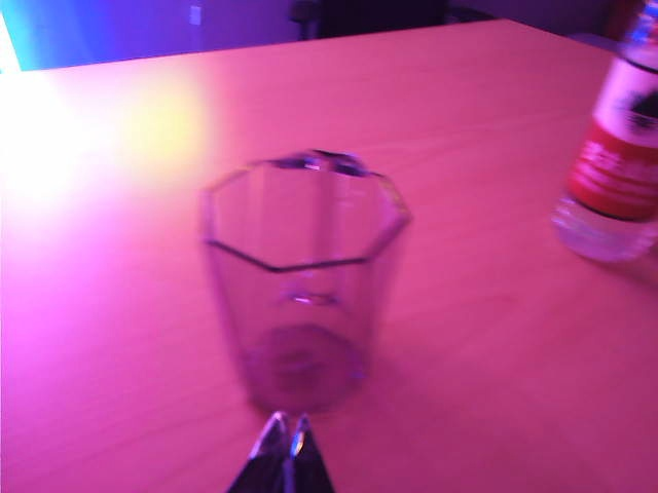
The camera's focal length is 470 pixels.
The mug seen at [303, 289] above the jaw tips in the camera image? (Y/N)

Y.

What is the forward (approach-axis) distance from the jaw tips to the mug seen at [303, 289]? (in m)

0.066 m or so.

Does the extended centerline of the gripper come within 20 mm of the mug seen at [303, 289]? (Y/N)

Y

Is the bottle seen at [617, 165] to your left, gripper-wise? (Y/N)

N

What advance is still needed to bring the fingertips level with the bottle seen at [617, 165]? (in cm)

Roughly 21.1 cm ahead of the tips.

